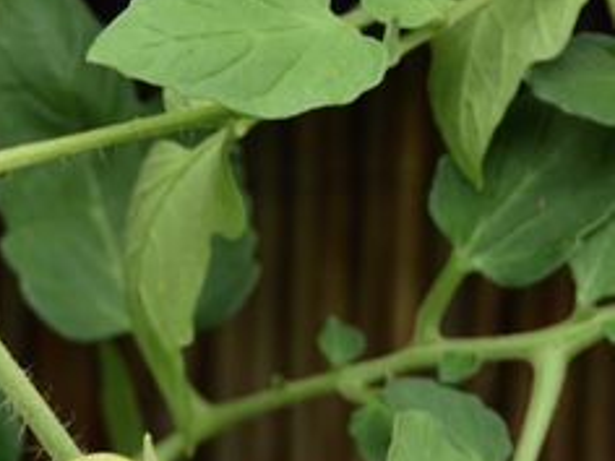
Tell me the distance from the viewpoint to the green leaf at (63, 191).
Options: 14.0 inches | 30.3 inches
30.3 inches
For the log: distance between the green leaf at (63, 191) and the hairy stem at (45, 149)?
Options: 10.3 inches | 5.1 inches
5.1 inches
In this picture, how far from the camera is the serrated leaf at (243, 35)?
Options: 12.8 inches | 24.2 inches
24.2 inches
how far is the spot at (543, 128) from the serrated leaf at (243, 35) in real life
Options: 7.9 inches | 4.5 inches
4.5 inches
